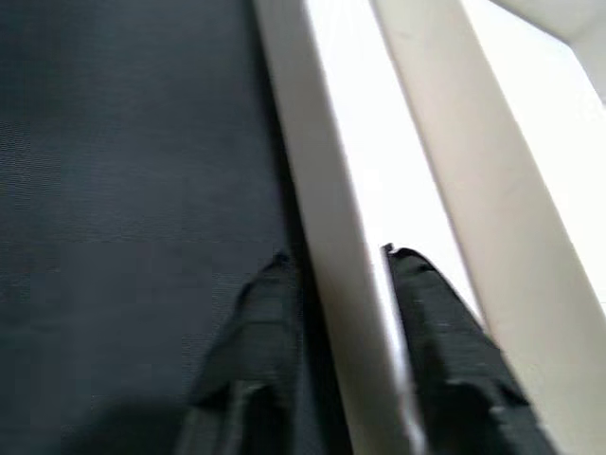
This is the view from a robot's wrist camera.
If I'm looking through this camera, how far away is pixel (225, 91), in cm? Format: JSON
Answer:
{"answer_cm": 15.8}
Any idea how far pixel (276, 238) is from pixel (209, 124), in cm? Format: JSON
Answer:
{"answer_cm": 5.2}
What's the depth of pixel (115, 172) in this frame, in cm? Format: JSON
Answer:
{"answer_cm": 12.3}
What's the z-distance of pixel (209, 124) from the camera, in cm? Format: JSON
Answer:
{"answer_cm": 14.7}
